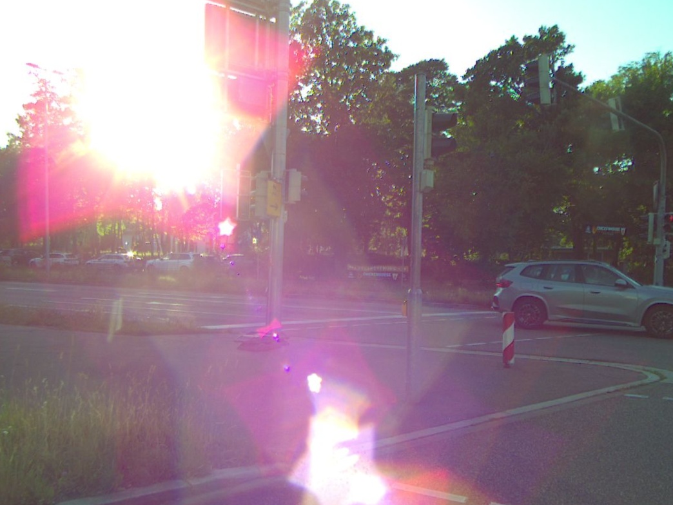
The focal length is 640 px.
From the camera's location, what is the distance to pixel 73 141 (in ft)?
206

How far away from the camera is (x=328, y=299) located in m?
22.6

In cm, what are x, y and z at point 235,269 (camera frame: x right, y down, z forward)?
(-741, 123, 4609)

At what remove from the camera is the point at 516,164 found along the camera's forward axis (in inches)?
1605

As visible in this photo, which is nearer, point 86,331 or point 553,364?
point 553,364

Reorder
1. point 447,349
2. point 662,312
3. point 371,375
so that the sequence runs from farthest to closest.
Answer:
1. point 662,312
2. point 447,349
3. point 371,375

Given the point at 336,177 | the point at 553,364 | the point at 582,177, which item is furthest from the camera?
the point at 582,177

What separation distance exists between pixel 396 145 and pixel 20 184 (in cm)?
4021

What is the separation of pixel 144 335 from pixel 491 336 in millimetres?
6963

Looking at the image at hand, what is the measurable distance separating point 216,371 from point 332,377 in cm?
150

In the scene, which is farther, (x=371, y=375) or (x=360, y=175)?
(x=360, y=175)

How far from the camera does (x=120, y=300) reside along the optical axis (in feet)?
66.7

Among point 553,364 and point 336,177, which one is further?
point 336,177

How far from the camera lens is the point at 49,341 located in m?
10.2

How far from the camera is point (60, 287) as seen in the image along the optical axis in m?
25.2

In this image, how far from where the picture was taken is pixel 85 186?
6170 cm

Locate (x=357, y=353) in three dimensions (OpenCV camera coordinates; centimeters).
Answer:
(31, 159, 1056)

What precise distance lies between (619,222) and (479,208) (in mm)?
10033

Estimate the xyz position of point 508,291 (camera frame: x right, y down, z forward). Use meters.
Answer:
(4.06, 0.92, 16.23)

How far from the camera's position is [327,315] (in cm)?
1710

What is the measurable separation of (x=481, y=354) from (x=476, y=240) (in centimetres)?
2894

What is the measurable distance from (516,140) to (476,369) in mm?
35051

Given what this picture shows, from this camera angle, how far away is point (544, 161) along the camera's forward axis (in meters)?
42.6
